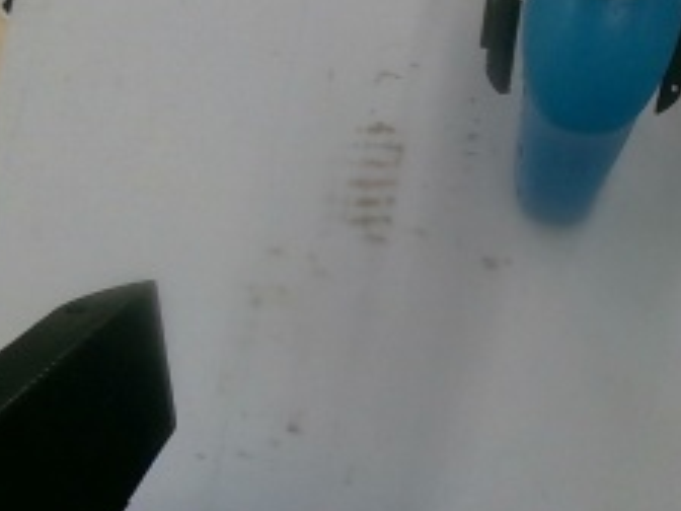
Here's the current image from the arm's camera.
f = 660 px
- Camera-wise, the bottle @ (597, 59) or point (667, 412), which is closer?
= bottle @ (597, 59)
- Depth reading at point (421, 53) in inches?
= 15.8
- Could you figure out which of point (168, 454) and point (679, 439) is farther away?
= point (168, 454)
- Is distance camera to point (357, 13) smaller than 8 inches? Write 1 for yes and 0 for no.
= 0
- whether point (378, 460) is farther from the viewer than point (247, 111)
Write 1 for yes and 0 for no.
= 0
